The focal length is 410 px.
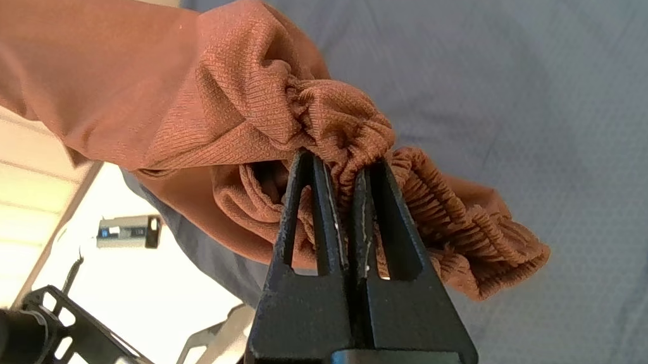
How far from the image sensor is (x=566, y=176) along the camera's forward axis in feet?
1.226

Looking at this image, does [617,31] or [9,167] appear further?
[9,167]

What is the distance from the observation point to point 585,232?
358 mm

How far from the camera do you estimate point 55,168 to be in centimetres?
145.0

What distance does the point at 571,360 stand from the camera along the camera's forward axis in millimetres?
336

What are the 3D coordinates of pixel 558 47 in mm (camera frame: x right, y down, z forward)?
(231, -134, 403)

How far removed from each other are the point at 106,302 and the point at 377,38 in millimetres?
1348

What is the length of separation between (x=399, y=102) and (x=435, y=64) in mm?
57

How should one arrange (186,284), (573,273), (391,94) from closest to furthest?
(573,273)
(391,94)
(186,284)

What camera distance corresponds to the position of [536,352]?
34.6cm

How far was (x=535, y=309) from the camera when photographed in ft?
1.165

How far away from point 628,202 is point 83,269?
1.647 m

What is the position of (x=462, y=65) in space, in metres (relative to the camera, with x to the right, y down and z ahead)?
(0.148, -0.126, 0.436)

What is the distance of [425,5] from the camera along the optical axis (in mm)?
473

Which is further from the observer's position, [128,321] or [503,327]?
[128,321]

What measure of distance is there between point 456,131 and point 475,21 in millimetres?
132

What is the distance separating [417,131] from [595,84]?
0.542ft

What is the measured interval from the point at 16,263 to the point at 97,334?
1.241m

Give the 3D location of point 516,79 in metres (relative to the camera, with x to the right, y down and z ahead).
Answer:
(0.193, -0.104, 0.410)

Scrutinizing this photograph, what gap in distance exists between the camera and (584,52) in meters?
0.393

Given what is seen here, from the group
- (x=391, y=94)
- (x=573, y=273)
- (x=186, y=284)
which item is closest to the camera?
(x=573, y=273)

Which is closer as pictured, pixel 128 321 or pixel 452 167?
pixel 452 167

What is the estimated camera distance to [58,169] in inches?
57.63
